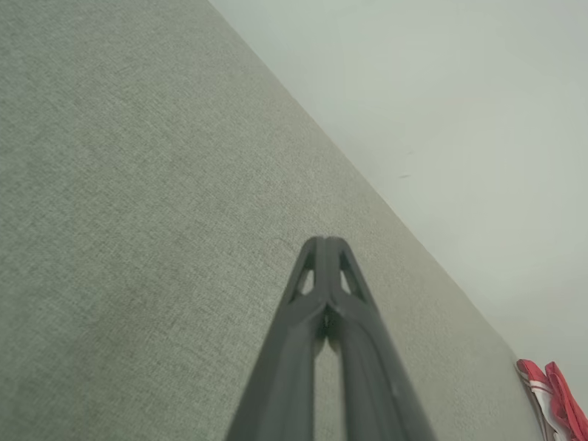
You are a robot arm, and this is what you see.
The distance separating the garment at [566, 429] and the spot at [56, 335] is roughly 693 millimeters.
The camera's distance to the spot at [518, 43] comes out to 516 millimeters.
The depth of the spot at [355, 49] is 558 millimeters.
